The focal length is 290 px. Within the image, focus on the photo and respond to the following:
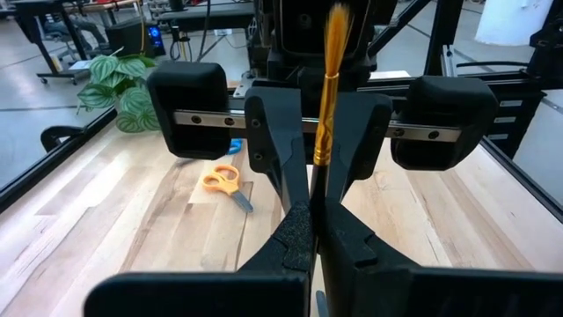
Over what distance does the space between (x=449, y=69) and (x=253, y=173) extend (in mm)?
447

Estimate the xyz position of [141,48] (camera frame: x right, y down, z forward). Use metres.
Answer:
(-2.016, -1.583, 3.985)

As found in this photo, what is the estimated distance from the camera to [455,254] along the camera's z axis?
0.964 ft

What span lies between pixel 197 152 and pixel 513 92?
27.81 inches

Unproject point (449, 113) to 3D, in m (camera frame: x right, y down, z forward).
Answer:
(0.094, -0.027, 0.159)

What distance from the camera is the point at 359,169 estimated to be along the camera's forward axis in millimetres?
168

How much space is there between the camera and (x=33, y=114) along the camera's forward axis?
3.106 meters

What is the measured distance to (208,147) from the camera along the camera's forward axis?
18.9 cm

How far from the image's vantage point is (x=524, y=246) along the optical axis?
295 millimetres

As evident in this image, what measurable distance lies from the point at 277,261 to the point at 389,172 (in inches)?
15.23

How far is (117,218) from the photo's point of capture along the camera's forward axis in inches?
14.85

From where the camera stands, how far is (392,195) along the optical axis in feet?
1.225

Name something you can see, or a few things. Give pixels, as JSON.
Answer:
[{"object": "thin brush", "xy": [325, 97]}]

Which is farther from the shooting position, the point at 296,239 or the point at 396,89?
the point at 396,89

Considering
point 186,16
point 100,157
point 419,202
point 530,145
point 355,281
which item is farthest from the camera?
point 530,145

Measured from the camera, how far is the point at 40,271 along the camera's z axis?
0.314m

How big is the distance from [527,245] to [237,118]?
13.05 inches

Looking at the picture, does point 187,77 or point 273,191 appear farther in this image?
point 273,191
